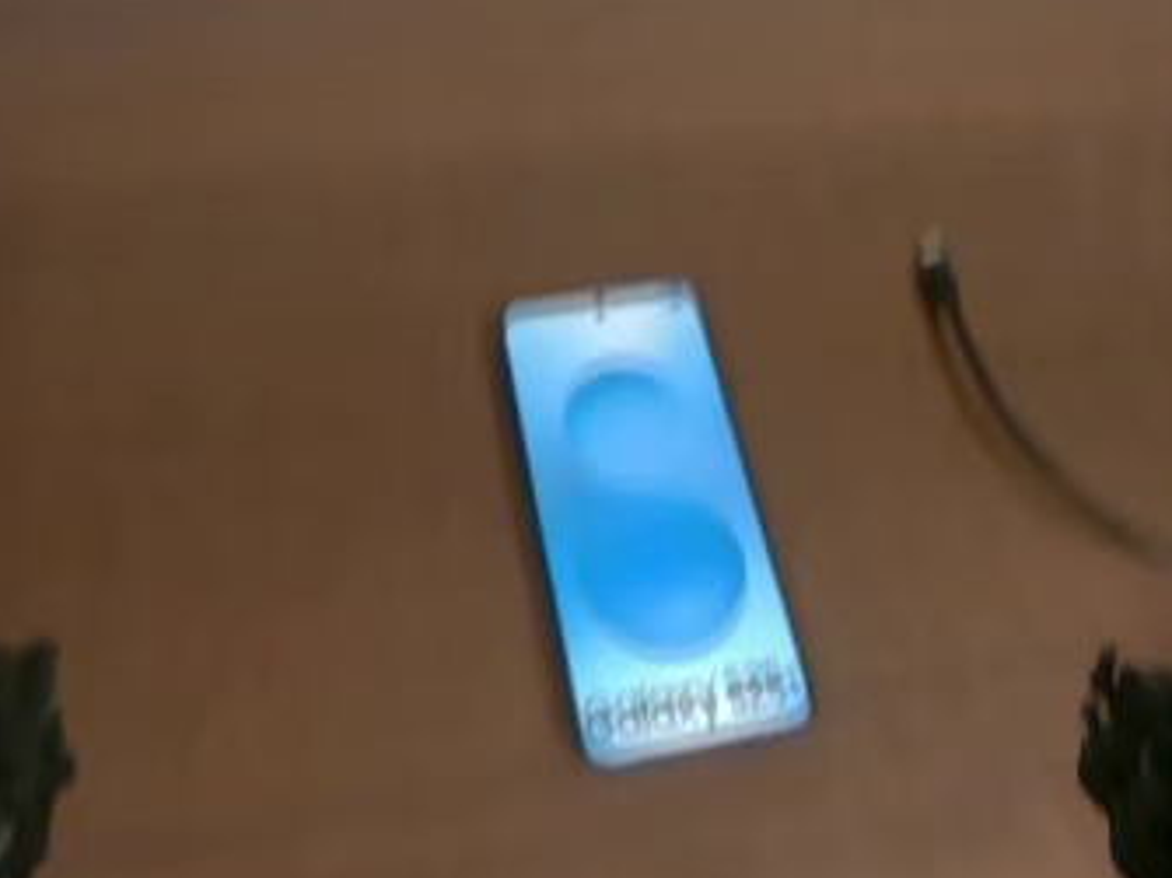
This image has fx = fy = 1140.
> Can you estimate how long the phone is? Answer in cm. Just the number.
16.5
> Tell me the width of the phone in the real world. Answer in cm. Just the number.
7.2
